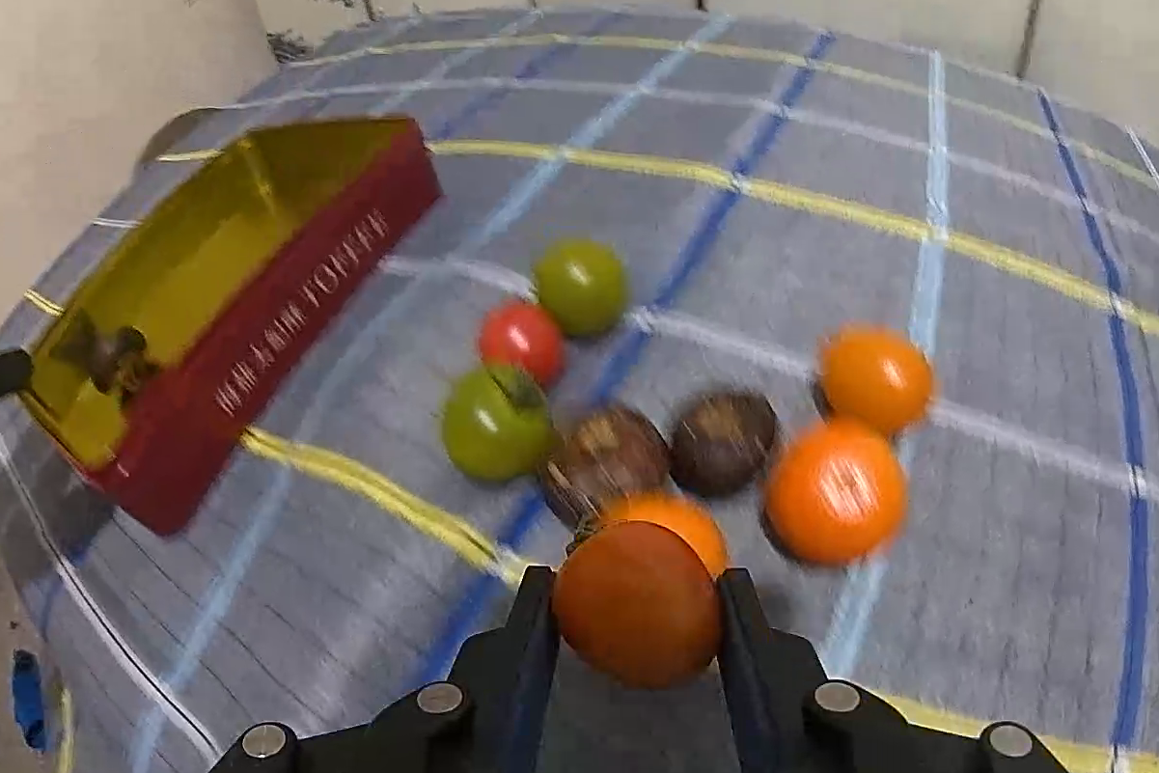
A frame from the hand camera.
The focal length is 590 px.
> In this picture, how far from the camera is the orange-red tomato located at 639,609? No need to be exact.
4 inches
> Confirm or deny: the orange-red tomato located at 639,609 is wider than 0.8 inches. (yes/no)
yes
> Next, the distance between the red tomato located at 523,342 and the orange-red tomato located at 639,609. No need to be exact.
5 inches
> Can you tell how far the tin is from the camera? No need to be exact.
9 inches
